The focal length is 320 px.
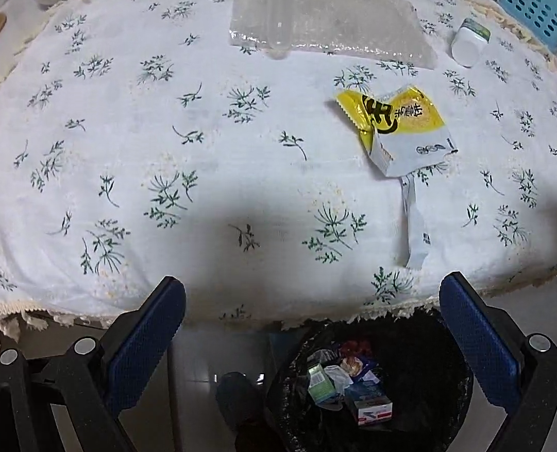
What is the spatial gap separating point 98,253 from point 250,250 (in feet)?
0.346

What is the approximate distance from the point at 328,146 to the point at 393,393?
1.669 ft

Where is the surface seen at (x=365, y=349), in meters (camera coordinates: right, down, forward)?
(0.169, 0.253, 0.589)

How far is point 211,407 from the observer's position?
87.1 cm

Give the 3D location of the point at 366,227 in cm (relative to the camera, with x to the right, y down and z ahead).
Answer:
(6.0, 0.1, 21.2)

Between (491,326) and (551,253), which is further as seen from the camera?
(551,253)

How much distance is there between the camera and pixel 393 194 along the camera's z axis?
0.728 feet

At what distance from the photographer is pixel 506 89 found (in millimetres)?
292

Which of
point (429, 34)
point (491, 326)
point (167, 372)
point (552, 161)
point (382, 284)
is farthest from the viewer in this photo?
point (167, 372)

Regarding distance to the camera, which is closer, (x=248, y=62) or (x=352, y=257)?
(x=352, y=257)

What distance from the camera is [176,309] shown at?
0.105m

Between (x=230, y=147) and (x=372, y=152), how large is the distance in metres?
0.105

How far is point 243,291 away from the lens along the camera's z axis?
19.4 cm

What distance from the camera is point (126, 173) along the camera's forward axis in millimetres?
216

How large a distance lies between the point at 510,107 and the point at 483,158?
0.374 ft

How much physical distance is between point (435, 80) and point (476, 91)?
5.8 cm

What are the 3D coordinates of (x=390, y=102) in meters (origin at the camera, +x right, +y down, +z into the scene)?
(0.095, -0.105, 0.243)

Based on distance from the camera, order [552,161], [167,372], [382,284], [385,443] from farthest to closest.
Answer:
[167,372], [385,443], [552,161], [382,284]

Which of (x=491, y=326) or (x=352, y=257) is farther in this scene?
(x=352, y=257)

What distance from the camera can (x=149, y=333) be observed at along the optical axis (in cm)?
8.6

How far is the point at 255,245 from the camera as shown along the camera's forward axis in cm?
20.4

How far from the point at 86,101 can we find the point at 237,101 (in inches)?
5.81

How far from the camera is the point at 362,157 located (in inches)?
9.19
